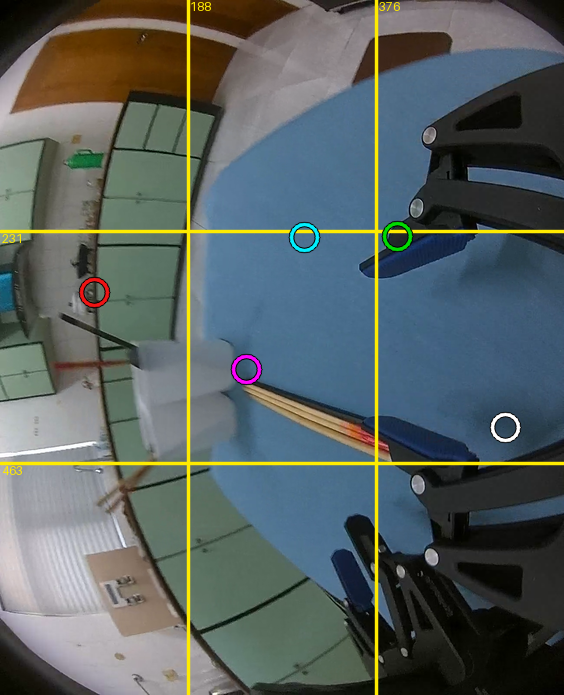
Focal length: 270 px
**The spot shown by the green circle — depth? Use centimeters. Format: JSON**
{"value_cm": 8.4}

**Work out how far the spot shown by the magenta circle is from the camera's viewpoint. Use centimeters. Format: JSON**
{"value_cm": 31.5}

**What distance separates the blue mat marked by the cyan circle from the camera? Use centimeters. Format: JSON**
{"value_cm": 21.9}

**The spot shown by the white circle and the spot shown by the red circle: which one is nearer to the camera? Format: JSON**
{"value": "spot shown by the white circle"}

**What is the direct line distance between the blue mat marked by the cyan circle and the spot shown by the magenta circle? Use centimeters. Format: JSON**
{"value_cm": 16.9}

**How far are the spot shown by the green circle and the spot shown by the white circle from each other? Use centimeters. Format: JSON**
{"value_cm": 12.0}

